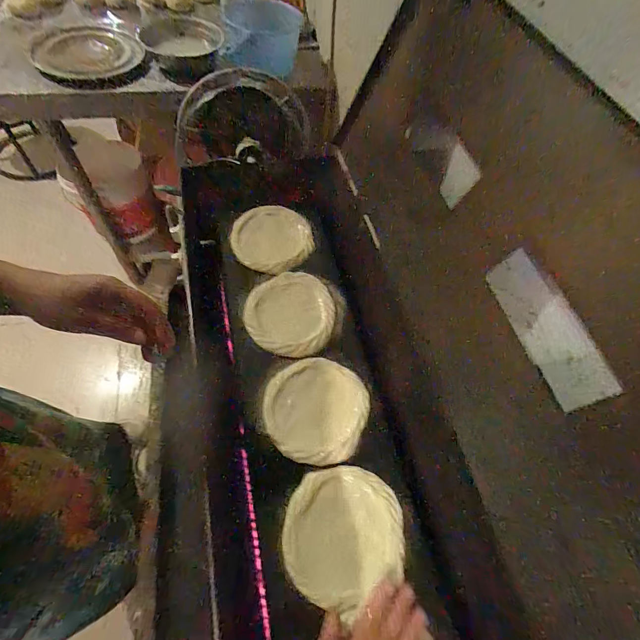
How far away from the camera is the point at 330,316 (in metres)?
0.560

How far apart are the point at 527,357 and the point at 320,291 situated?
0.980 feet

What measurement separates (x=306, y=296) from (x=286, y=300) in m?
0.033

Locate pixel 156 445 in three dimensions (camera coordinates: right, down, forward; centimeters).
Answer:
(-29.5, 22.7, 65.8)

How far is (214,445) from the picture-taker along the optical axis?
686mm

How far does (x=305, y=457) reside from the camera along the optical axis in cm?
45.2

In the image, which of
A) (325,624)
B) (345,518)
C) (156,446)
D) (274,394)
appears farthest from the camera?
(156,446)

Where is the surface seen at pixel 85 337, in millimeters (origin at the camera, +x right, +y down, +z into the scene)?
(-791, 59, 1228)

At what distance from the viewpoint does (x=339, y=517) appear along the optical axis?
1.394 ft

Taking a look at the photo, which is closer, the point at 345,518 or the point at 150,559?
the point at 345,518

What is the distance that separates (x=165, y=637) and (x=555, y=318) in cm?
69.6

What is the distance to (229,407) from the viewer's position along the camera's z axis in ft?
2.295

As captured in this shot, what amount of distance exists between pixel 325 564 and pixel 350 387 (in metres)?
0.208

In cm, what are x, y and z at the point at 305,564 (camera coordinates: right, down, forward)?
(-1.5, 26.8, 39.9)

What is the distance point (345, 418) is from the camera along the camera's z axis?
1.574ft

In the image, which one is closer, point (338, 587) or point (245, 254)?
point (338, 587)

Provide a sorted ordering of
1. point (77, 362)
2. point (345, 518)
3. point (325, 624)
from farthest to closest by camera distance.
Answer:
point (77, 362) > point (345, 518) > point (325, 624)

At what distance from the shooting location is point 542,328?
0.411 metres

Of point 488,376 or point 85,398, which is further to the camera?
point 85,398

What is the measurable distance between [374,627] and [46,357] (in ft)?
4.176

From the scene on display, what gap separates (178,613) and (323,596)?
32.2 centimetres

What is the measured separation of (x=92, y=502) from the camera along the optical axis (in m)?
0.487

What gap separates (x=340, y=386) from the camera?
50.4 cm
